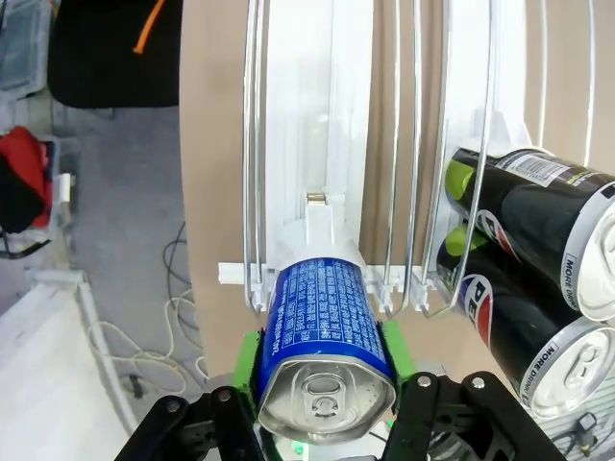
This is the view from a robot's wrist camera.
Query: Judging by the image, how wide do you think the blue can is?
Result: 5 cm
